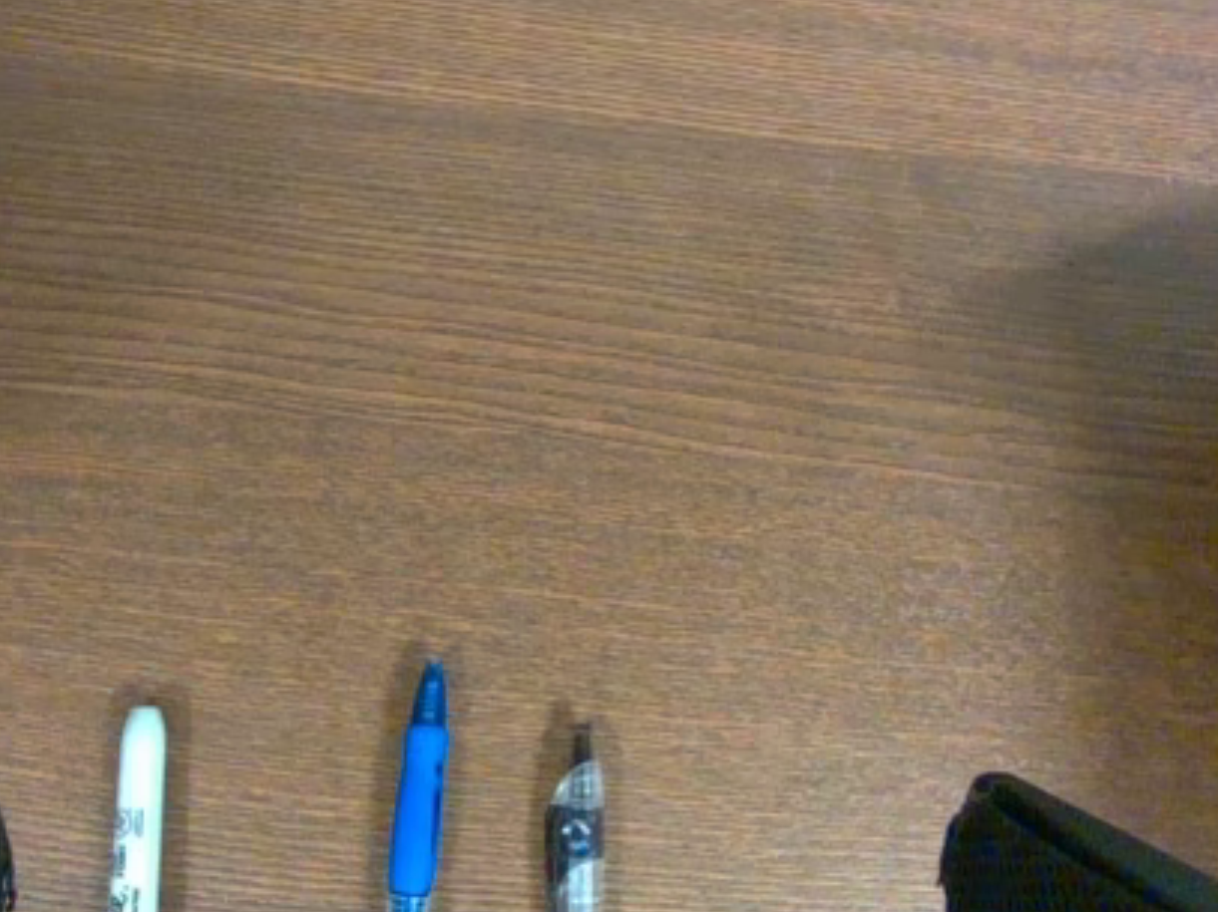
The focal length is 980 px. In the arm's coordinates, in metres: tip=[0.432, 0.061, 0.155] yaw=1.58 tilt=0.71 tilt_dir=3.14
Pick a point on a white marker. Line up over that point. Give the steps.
White marker: pixel (142, 749)
Spot straight below the gripper: (477, 772)
Error right in the picture ≈ -0.084 m
Error up in the picture ≈ 0.005 m
Picture right, in the arm's axes = (cos(yaw), sin(yaw)) = (cos(1.58), sin(1.58)) = (-0.009, 1.000)
Picture up, in the arm's axes = (-sin(yaw), cos(yaw)) = (-1.000, -0.009)
Move = error right · picture right + error up · picture up = -0.084 · (-0.009, 1.000) + 0.005 · (-1.000, -0.009) = (-0.004, -0.084) m
Target = tip + move = (0.432, 0.061) + (-0.004, -0.084) = (0.428, -0.023) m
Distance to move = √((-0.004)² + (-0.084)²) = 0.084 m
Lined up before the move (within 0.02 m)? 0.084 ≥ 0.02, so no
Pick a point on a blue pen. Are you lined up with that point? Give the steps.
Blue pen: pixel (426, 737)
Spot straight below the gripper: (477, 772)
Error right in the picture ≈ -0.013 m
Error up in the picture ≈ 0.008 m
Picture right, in the arm's axes = (cos(yaw), sin(yaw)) = (cos(1.58), sin(1.58)) = (-0.009, 1.000)
Picture up, in the arm's axes = (-sin(yaw), cos(yaw)) = (-1.000, -0.009)
Move = error right · picture right + error up · picture up = -0.013 · (-0.009, 1.000) + 0.008 · (-1.000, -0.009) = (-0.008, -0.013) m
Target = tip + move = (0.432, 0.061) + (-0.008, -0.013) = (0.424, 0.048) m
Distance to move = √((-0.008)² + (-0.013)²) = 0.015 m
Lined up (within 0.02 m)? 0.015 < 0.02, so yes
